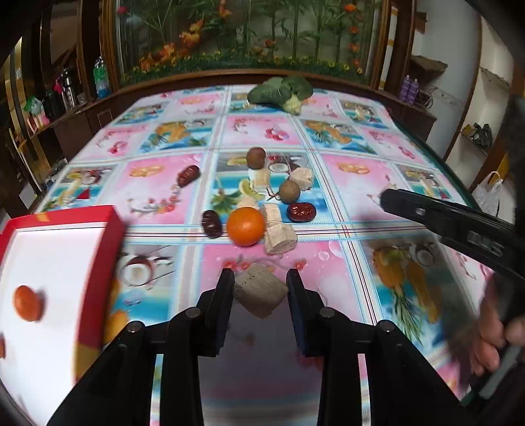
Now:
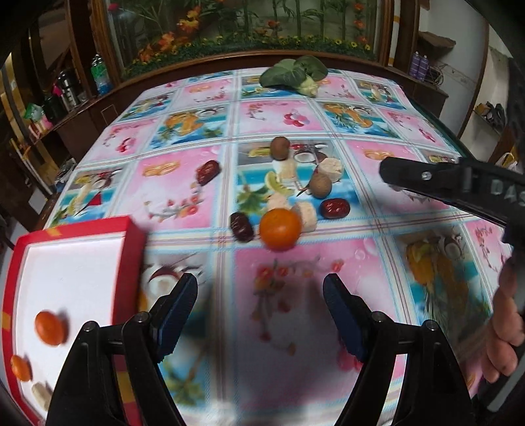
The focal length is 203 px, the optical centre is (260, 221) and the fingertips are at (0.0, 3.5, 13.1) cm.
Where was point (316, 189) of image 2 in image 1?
[284, 194]
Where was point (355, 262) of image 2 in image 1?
[318, 262]
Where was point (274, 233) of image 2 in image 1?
[238, 228]
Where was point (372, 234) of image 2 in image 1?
[338, 237]
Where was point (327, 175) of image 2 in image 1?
[297, 182]
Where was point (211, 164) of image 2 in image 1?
[192, 168]
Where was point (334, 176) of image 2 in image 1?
[303, 183]
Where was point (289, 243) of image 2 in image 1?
[253, 240]
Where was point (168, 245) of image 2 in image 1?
[145, 238]
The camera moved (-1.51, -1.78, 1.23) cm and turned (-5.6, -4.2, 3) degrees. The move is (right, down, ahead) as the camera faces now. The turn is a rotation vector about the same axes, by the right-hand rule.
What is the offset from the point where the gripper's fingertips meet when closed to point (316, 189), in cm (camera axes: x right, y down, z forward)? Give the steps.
Match in image 1: (284, 194)
Lens distortion: too large to triangulate
Depth by eye ≈ 17.8 cm
Right of the camera ≈ 5.1 cm
Down from the camera ≈ -3.0 cm
From the fingertips = (right, down, depth) - fingertips = (5.1, -3.0, 17.8) - (0.0, 3.5, 13.1) = (5.1, -6.5, 4.7) cm
If I closed now, would that point be between the fingertips? no
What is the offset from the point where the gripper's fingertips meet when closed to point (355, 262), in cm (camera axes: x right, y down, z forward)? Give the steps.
Match in image 1: (318, 262)
Lens distortion: too large to triangulate
Depth by eye ≈ 15.0 cm
Right of the camera ≈ 7.7 cm
Down from the camera ≈ 3.3 cm
From the fingertips = (right, down, depth) - fingertips = (7.7, 3.3, 15.0) - (0.0, 3.5, 13.1) = (7.7, -0.2, 1.9) cm
If I closed now, would that point be between the fingertips? no
